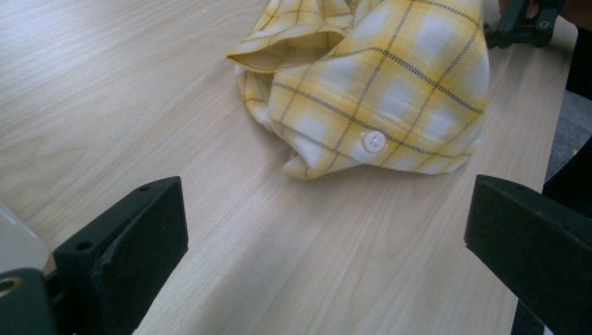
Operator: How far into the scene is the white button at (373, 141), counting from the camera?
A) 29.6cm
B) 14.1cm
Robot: B) 14.1cm
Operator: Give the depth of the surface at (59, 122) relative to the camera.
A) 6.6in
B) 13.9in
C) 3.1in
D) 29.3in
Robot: A) 6.6in
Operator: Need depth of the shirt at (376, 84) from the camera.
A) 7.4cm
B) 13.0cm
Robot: B) 13.0cm
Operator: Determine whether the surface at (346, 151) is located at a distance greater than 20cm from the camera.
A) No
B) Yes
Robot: A) No
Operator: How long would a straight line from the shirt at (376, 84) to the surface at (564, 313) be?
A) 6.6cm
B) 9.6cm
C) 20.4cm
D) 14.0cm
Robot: B) 9.6cm
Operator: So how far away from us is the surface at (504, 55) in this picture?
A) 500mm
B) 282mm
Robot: B) 282mm
